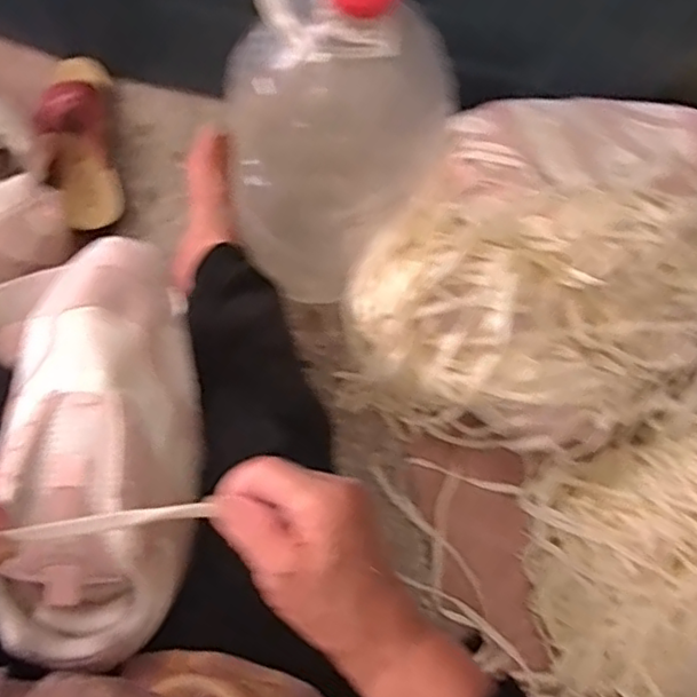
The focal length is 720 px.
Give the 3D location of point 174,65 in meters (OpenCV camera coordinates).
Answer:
(-0.216, -0.348, 0.888)

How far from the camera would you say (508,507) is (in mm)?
839

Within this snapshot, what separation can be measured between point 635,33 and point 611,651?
2.016 feet

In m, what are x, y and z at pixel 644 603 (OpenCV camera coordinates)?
(0.298, 0.259, 0.747)

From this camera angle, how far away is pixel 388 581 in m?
0.316

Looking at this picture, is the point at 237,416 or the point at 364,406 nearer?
the point at 237,416

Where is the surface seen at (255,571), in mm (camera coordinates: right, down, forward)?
(-43, 103, 325)

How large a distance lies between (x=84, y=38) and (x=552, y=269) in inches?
24.18

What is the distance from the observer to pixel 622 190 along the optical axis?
27.80 inches

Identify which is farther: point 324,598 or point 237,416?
point 237,416

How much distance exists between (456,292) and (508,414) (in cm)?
13.9

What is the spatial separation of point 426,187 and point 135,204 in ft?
1.272

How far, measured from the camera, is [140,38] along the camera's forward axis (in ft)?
2.816

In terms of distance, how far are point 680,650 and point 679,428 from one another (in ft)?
0.750

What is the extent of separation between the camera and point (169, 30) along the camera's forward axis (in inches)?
32.87

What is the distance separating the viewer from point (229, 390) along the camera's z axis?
0.513m

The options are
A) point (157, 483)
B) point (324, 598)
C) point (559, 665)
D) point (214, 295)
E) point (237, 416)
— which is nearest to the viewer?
point (324, 598)

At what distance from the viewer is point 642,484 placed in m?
0.797

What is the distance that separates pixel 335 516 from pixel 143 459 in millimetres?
155

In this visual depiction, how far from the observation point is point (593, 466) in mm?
862

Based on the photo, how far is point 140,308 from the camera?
0.456 meters

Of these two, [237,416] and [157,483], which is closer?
[157,483]

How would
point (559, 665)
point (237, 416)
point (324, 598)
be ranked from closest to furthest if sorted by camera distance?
point (324, 598) → point (237, 416) → point (559, 665)
